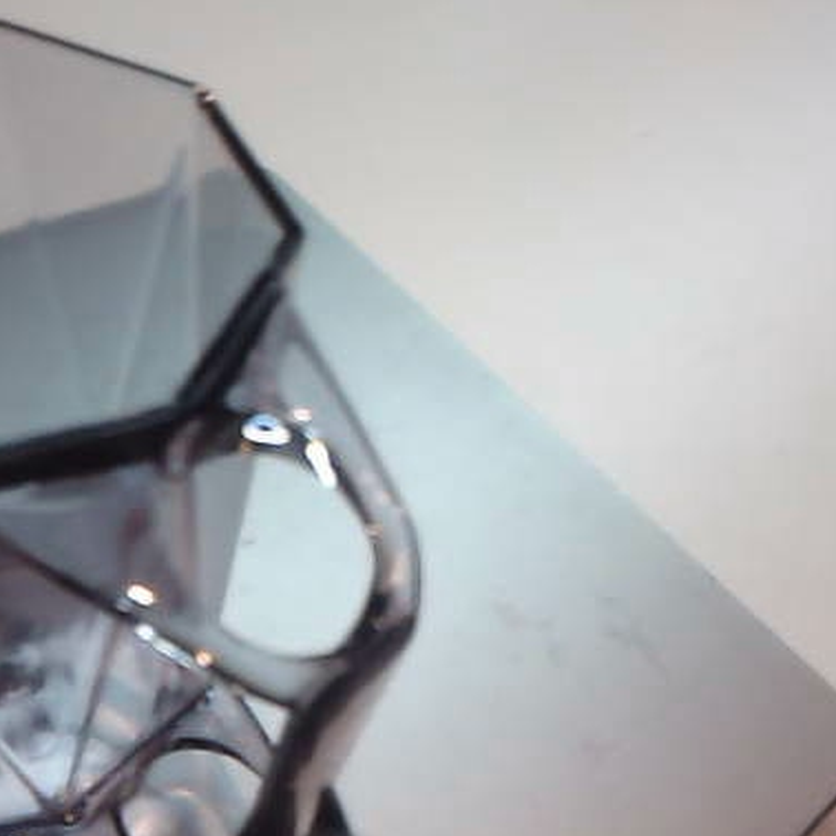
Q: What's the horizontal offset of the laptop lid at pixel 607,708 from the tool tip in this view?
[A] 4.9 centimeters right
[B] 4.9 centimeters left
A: A
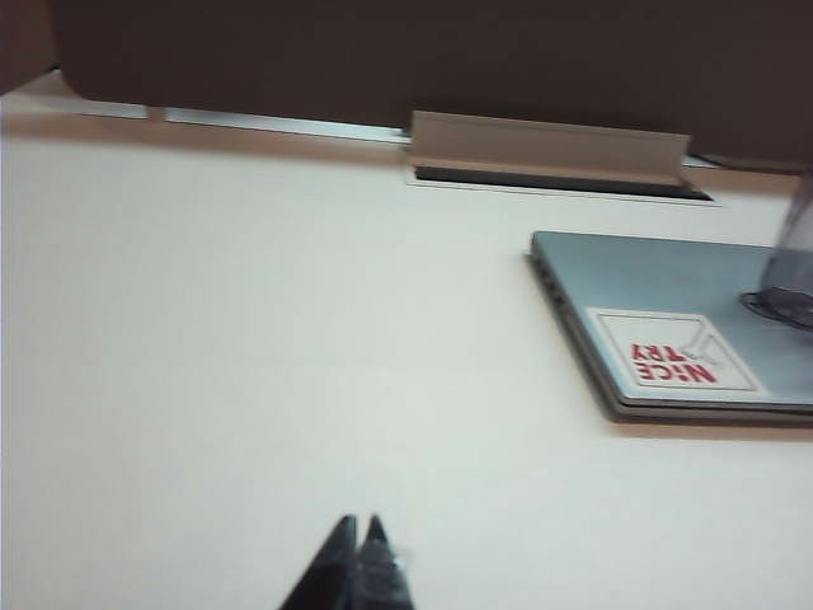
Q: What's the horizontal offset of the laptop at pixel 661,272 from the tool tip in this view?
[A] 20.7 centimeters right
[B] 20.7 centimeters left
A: A
